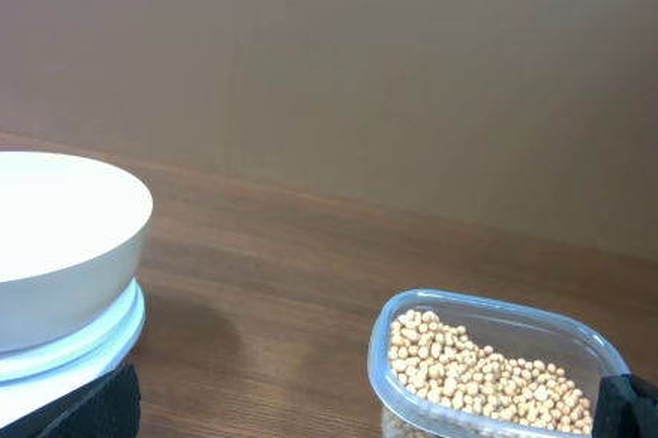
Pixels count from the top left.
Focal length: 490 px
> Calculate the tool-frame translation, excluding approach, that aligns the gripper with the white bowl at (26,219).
Move the gripper 26.1 centimeters to the left and 7.8 centimeters down.
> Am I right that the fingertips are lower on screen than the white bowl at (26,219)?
Yes.
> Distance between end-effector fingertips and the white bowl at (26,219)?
I estimate 37.0 centimeters.
